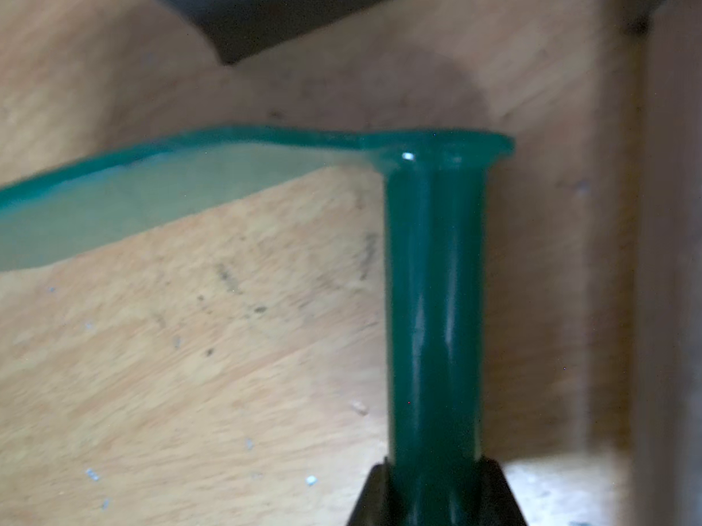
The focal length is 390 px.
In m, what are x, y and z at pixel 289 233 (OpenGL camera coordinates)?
(-0.016, 0.008, -0.113)

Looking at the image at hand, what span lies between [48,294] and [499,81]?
0.164 metres

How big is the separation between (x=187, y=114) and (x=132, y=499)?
0.128 m

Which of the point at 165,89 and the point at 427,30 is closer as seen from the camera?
the point at 427,30

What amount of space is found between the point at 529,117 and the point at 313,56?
0.187 feet

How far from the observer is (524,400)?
90 mm

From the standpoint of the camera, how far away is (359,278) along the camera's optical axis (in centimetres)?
10.6

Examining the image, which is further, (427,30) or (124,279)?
(124,279)

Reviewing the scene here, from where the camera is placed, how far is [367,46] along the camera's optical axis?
96 mm

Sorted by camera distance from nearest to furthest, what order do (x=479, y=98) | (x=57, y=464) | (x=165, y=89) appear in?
1. (x=479, y=98)
2. (x=165, y=89)
3. (x=57, y=464)

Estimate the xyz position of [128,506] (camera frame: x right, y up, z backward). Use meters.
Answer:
(-0.078, -0.082, -0.157)

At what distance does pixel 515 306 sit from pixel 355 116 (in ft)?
0.198

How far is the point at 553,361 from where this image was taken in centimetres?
8.6

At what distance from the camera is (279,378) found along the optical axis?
0.121 m

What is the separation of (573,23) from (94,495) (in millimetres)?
210

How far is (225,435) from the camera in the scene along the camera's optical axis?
13.3 cm

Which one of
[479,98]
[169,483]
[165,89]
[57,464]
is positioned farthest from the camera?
[57,464]

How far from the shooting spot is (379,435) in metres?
0.110

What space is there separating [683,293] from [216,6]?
0.340 ft

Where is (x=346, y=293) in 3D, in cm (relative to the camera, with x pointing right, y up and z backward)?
(0.0, -0.8, -10.8)

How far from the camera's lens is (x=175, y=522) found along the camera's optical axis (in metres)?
0.148

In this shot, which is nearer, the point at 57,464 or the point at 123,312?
the point at 123,312

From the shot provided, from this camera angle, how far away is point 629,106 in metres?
0.073
